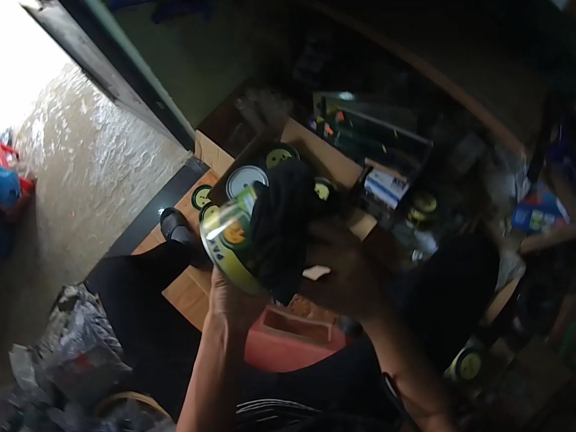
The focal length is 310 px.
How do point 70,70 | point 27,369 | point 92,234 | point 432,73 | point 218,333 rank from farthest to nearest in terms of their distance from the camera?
1. point 70,70
2. point 92,234
3. point 27,369
4. point 432,73
5. point 218,333

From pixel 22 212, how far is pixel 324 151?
4.828 feet

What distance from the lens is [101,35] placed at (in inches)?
19.95

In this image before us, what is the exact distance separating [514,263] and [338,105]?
73.2 centimetres

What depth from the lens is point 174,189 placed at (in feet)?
3.825

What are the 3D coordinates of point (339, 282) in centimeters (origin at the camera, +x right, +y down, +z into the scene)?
(4.9, 6.1, 27.9)

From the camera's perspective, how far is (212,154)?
95.0 centimetres

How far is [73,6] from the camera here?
41.6 cm

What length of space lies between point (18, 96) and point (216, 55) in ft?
6.018

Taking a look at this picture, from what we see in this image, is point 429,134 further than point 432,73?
Yes

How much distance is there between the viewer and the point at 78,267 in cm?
112.0

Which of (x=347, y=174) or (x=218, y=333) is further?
(x=347, y=174)

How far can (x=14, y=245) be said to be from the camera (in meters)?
1.086

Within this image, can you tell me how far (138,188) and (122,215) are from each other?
0.136 m

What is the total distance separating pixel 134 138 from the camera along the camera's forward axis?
4.156 ft

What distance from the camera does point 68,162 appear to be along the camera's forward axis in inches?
49.77

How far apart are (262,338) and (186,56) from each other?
0.720 m

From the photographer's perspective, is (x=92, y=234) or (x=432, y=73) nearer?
(x=432, y=73)

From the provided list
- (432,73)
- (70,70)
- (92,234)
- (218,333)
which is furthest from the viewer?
(70,70)

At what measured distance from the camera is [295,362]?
1.883 feet

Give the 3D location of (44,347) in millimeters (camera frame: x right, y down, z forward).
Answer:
(-996, 552, 888)

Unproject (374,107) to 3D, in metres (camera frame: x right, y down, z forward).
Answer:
(0.256, -0.312, 0.828)

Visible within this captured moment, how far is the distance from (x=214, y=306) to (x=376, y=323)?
0.192 m
